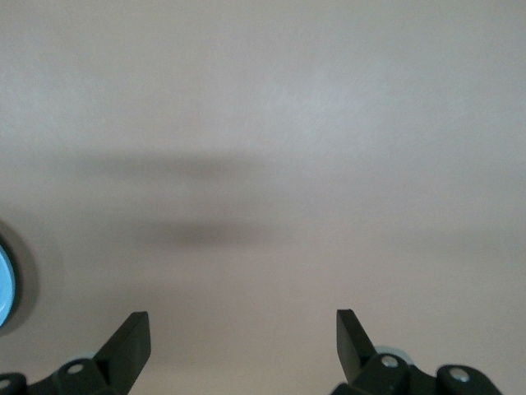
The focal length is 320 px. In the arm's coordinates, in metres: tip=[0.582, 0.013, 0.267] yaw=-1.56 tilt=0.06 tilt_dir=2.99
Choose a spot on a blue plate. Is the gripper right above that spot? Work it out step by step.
Blue plate: pixel (8, 284)
Spot straight below the gripper: (256, 208)
Error right in the picture ≈ -0.343 m
Error up in the picture ≈ -0.099 m
Picture right, in the arm's axes = (cos(yaw), sin(yaw)) = (cos(-1.56), sin(-1.56)) = (0.011, -1.000)
Picture up, in the arm's axes = (-sin(yaw), cos(yaw)) = (1.000, 0.011)
Move = error right * picture right + error up * picture up = -0.343 * (0.011, -1.000) + (-0.099) * (1.000, 0.011) = (-0.103, 0.342) m
New position = tip + move = (0.582, 0.013) + (-0.103, 0.342) = (0.479, 0.355) m
Distance to move = sqrt((-0.103)^2 + 0.342^2) = 0.357 m
Lined up (within 0.02 m)? 0.357 >= 0.02, so no
